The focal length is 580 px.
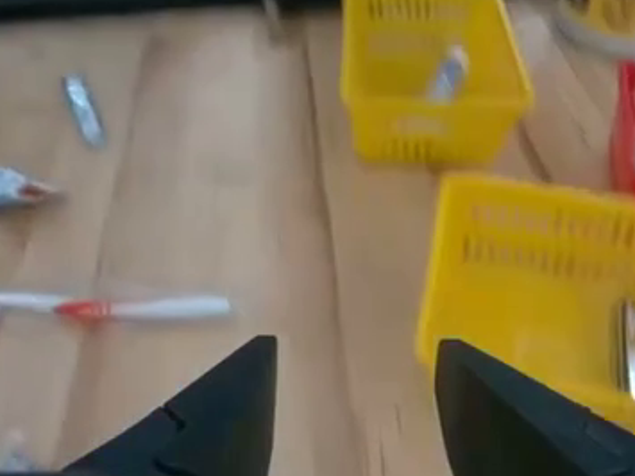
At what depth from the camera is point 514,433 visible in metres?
0.074

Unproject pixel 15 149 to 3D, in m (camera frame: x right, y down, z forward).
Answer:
(-0.211, -0.062, 0.405)

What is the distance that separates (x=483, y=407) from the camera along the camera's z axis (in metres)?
0.083

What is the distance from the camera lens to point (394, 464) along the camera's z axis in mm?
256

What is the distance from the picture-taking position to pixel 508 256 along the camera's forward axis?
1.036 ft

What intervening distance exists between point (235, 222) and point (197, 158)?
6.7cm

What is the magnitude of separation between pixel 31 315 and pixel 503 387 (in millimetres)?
294

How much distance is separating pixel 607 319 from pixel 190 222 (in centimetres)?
24.0

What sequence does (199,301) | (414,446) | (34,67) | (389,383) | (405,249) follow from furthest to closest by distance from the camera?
(34,67)
(405,249)
(199,301)
(389,383)
(414,446)

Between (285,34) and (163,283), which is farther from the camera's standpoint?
(285,34)

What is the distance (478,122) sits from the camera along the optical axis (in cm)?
35.5

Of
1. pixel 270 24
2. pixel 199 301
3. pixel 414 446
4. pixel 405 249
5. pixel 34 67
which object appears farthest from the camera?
pixel 270 24

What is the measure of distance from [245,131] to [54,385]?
21.3 centimetres

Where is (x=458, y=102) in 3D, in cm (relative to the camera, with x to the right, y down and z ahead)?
(8.2, -7.9, 34.4)

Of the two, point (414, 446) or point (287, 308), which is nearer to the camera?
point (414, 446)

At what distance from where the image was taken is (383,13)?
44.9 cm

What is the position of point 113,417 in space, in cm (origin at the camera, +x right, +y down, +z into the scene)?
(-9.7, 8.5, 27.2)

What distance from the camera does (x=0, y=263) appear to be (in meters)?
0.336

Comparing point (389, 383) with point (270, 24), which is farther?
point (270, 24)

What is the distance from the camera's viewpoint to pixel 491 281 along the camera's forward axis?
1.048 ft

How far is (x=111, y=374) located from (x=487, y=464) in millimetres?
245

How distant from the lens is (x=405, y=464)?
0.256 metres

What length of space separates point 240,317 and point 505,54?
0.247 metres
